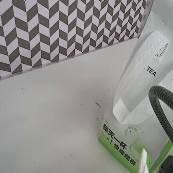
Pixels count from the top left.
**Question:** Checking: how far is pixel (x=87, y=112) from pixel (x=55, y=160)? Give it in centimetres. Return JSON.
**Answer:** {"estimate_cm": 13.2}

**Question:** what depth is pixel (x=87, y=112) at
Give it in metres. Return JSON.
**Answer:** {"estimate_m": 0.482}

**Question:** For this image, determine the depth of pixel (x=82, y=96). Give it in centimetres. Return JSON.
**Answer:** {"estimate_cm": 51.6}

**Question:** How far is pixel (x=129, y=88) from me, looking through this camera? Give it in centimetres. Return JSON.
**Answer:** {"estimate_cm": 31.3}

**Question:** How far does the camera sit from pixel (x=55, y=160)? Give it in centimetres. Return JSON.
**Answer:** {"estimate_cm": 38.7}

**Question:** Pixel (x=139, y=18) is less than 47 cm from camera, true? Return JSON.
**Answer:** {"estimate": false}

